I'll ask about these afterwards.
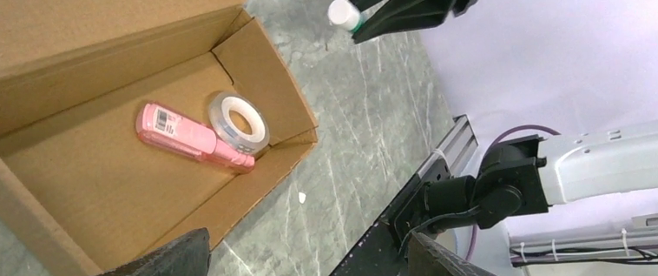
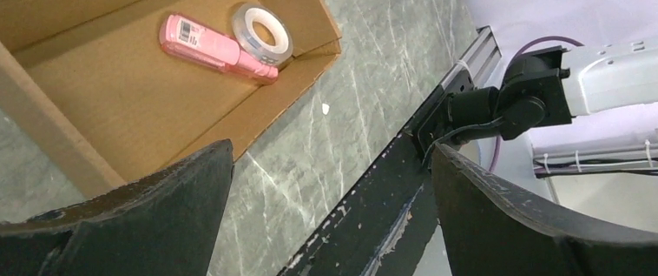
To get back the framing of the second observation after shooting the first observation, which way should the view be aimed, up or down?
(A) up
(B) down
B
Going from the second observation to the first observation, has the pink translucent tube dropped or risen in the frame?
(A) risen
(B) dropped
B
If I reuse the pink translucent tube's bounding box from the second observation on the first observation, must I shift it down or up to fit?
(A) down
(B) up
A
